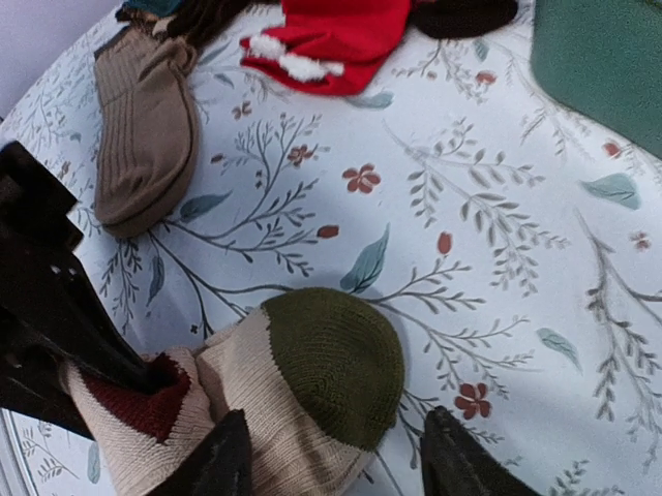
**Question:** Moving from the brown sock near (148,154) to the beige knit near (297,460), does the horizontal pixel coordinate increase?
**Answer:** yes

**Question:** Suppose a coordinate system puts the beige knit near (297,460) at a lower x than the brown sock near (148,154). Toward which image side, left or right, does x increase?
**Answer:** left

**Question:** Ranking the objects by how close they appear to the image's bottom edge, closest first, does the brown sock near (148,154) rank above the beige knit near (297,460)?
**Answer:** no

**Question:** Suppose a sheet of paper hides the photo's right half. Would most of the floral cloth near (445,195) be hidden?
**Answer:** yes

